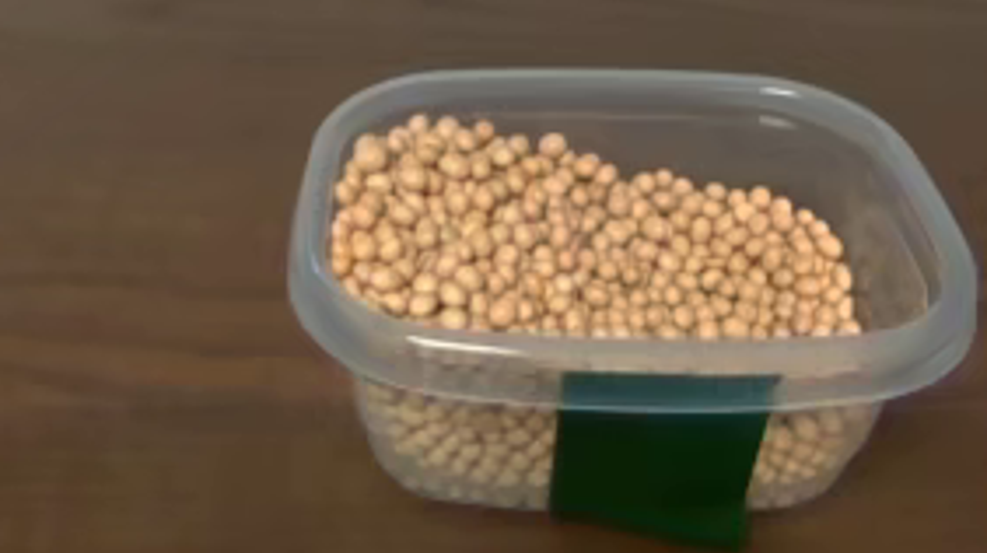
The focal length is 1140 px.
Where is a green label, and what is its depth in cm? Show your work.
Pixel: (652, 467)
Opposite edges: (559, 433), (752, 465)
Size in the image = √((752 − 559)² + (465 − 433)²) = 196 px
True size ≈ 4.6 cm
Depth = focal length × true size / size in the image = 1140 × 4.6 / 196 = 26.8 cm
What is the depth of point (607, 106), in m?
0.33
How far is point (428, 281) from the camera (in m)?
0.27
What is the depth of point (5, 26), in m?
0.52
